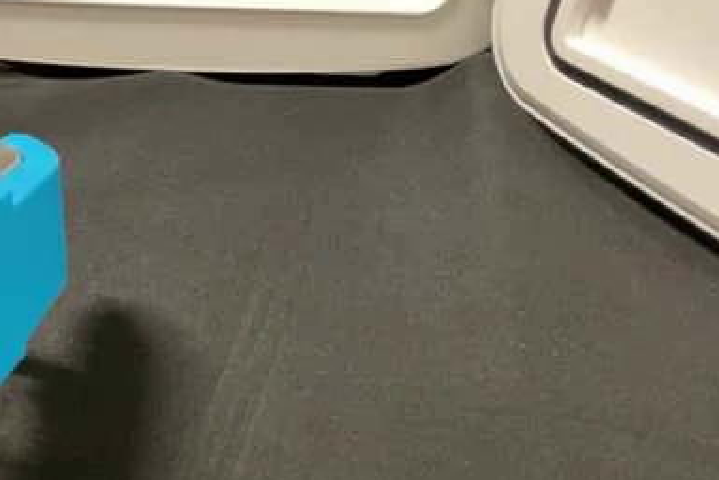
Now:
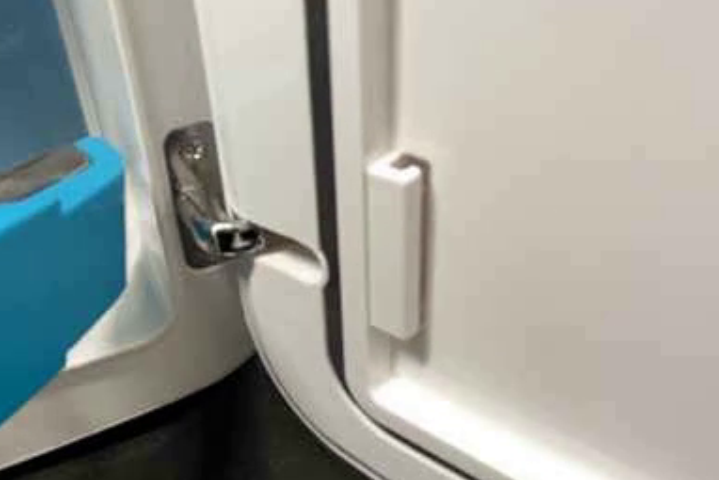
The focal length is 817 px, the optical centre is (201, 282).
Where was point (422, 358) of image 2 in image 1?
[604, 18]
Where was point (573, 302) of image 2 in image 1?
out of view
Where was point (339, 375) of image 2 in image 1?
[547, 31]
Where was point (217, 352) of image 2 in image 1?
[460, 40]
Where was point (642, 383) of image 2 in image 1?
out of view
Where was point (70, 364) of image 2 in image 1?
[374, 11]
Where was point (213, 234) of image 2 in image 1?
out of view
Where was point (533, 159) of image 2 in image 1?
out of view
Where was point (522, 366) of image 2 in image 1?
[665, 7]
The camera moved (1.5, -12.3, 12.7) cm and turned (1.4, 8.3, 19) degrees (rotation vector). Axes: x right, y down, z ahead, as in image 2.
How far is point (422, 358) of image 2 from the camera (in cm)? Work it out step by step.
In image 1: (604, 18)
Lens distortion: small
Corrected for the turn = (604, 18) rotated by (-1.4, -8.3, -19) degrees = (369, -39)
Disparity in y = -39 - 358 = -397 px
Pixels from centre = -39 - 282 = -321 px
Depth = (focal length * move down - pixels from centre * move ahead) / disparity = (817 * (-12.3) - (-321) * 12.7) / (-397) = (-10049.1 - (-4076.7)) / (-397) = -5972.4 / (-397) = 15.0 cm
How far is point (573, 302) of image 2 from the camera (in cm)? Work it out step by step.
In image 1: out of view, so can't triangulate
Estimated depth ~ 12.2 cm
